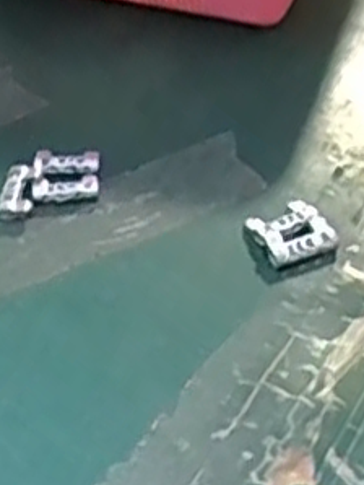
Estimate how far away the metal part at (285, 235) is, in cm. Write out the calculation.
Edges: (259, 248), (327, 221)
True size ≈ 3.2 cm
Size in pixels = √((327 - 259)² + (248 - 221)²) = 73 px
Focal length ≈ 970 px
Depth = focal length · true size / size in pixels = 970 · 3.2 / 73 = 42.5 cm
